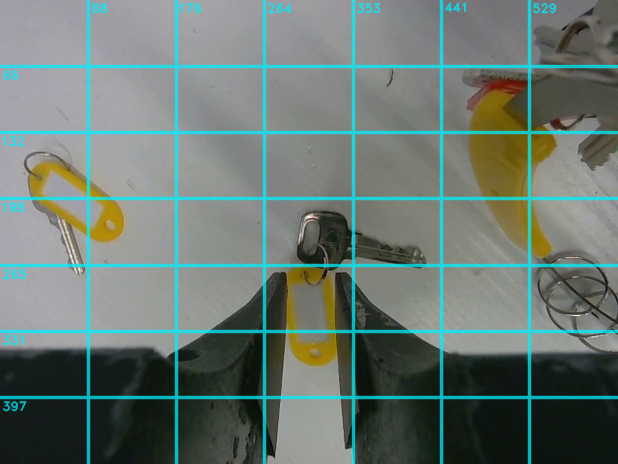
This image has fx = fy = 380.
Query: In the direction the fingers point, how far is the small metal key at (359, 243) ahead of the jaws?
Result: roughly 13 millimetres
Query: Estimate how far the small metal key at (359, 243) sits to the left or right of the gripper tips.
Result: 20 millimetres right
